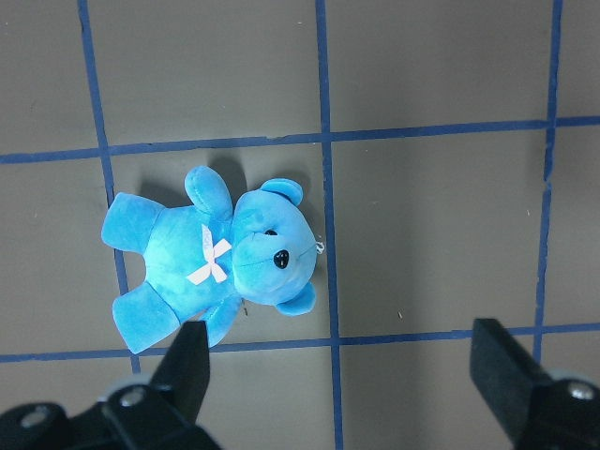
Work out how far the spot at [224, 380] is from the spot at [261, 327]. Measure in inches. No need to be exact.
3 inches.
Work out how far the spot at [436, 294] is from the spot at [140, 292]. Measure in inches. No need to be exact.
12 inches.
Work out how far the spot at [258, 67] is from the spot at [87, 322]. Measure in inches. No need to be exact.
13 inches.
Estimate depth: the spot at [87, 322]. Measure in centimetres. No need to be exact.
49 centimetres.
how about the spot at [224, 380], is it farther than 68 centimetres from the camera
No.
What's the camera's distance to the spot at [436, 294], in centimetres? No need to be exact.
49 centimetres.
